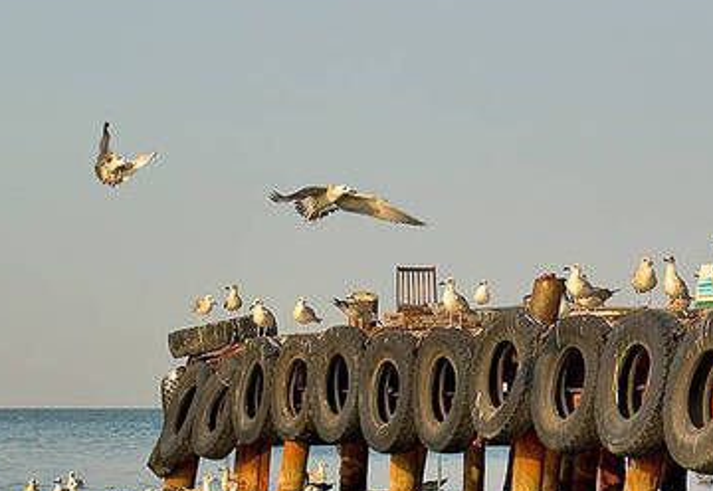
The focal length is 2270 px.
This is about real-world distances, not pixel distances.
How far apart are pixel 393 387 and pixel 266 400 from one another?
392 cm

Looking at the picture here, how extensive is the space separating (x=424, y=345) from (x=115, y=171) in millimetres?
12919

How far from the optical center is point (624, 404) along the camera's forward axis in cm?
4309

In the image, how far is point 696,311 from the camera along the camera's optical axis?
142ft

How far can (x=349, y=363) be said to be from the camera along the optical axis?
5096 centimetres

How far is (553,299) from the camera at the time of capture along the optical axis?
152 feet

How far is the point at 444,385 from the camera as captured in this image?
48.6 meters

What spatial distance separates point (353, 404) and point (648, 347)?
10.6 m

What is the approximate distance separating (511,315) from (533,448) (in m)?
2.75

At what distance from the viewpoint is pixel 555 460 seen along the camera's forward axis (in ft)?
151

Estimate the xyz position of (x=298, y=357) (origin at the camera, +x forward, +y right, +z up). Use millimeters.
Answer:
(53141, -1372, -2627)

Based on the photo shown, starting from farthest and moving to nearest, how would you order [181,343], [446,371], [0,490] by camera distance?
[0,490]
[181,343]
[446,371]

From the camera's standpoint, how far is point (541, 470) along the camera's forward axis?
151ft

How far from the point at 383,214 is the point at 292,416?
67.2ft

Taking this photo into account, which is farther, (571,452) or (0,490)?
(0,490)

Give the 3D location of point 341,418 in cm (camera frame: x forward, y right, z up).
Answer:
(5068, -33, -388)

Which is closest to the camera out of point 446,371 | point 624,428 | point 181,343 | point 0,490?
point 624,428

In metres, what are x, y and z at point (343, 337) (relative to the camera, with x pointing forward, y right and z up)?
(51.59, -0.29, -2.10)

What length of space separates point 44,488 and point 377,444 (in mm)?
29797

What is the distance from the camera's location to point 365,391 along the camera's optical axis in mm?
50132

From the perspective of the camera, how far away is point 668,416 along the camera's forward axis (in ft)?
131

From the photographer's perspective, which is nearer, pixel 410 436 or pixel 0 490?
pixel 410 436

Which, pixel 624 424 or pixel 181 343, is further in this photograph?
pixel 181 343
